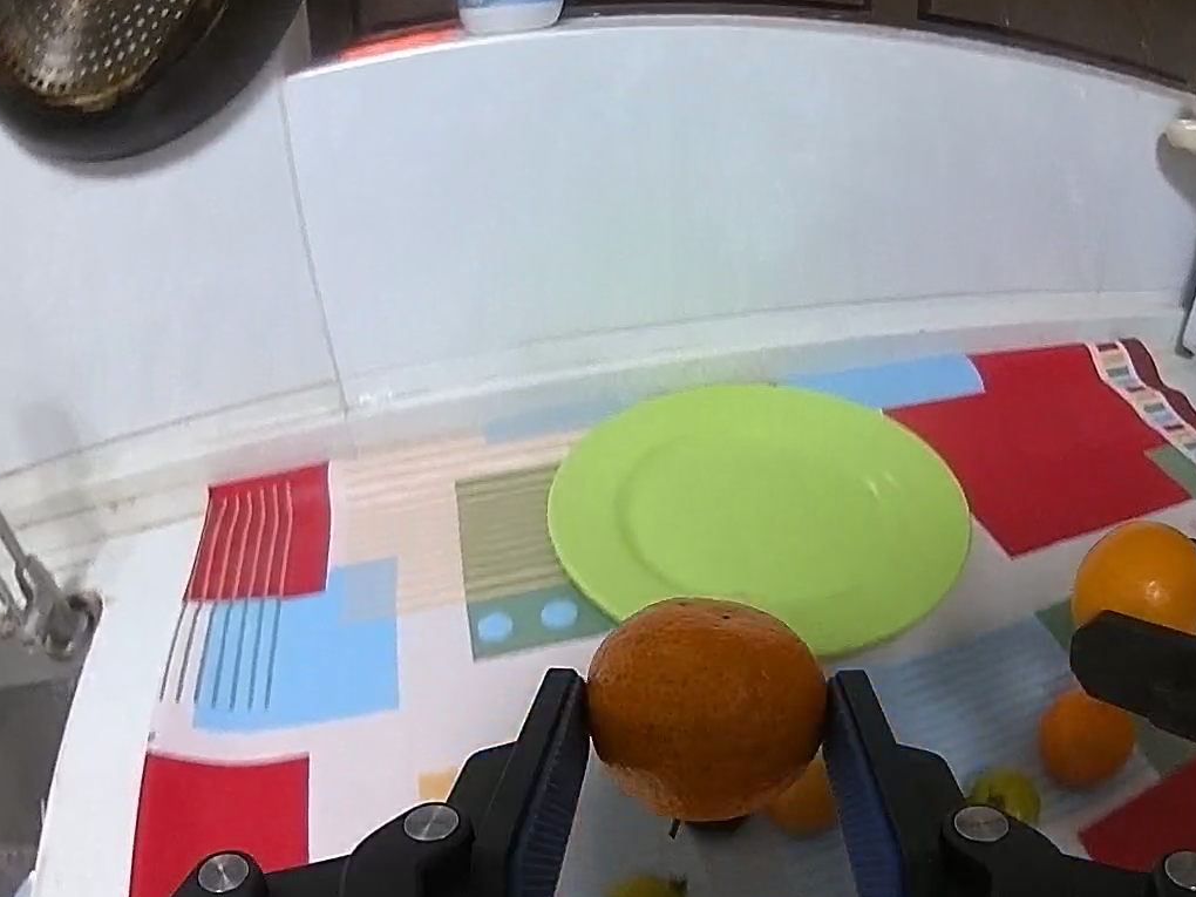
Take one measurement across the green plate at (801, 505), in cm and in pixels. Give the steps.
Physical span: about 21.7 cm
Edges: (555, 478), (967, 548)
Span in pixels = sqrt((967 - 555)^2 + (548 - 478)^2) = 418 px
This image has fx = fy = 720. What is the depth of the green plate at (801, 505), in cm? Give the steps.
Distance from the camera = focal length * physical span / span in pixels = 720 * 21.7 / 418 = 37.4 cm
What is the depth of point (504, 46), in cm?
30.5
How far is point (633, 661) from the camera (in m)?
0.109
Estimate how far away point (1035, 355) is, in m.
0.514
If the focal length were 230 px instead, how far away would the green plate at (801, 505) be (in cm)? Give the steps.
Distance from the camera = focal length * physical span / span in pixels = 230 * 21.7 / 418 = 11.9 cm
